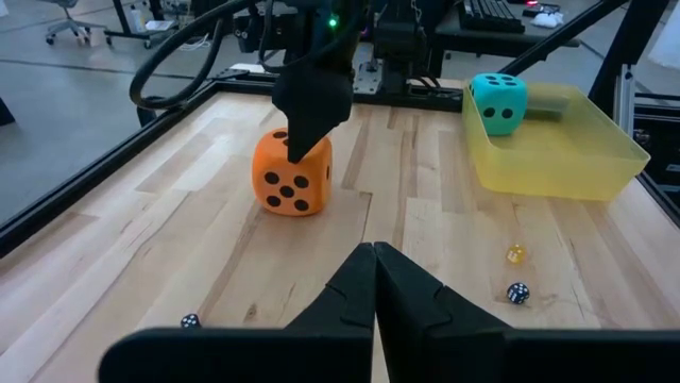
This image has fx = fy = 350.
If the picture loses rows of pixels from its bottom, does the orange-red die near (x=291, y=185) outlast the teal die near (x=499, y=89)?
no

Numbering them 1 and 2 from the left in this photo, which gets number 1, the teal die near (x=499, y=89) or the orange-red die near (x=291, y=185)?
the orange-red die

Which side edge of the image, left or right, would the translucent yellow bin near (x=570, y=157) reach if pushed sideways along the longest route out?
left

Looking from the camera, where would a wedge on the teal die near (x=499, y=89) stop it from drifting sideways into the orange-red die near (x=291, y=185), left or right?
left

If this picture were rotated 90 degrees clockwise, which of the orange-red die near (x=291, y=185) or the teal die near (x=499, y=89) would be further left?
the orange-red die

